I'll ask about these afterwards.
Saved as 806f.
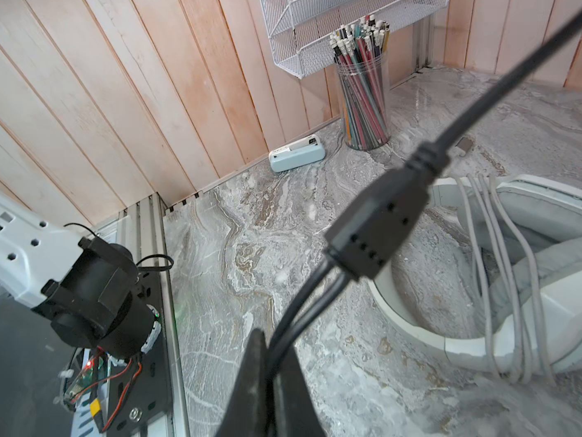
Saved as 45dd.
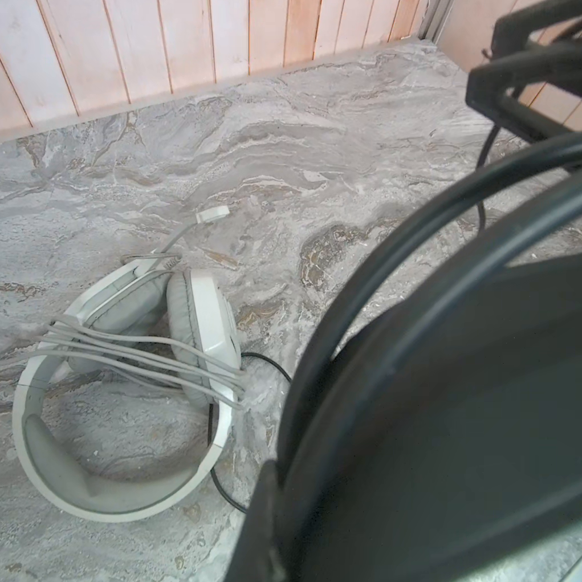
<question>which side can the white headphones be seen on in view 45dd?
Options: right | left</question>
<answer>left</answer>
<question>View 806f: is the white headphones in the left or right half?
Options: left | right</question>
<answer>right</answer>
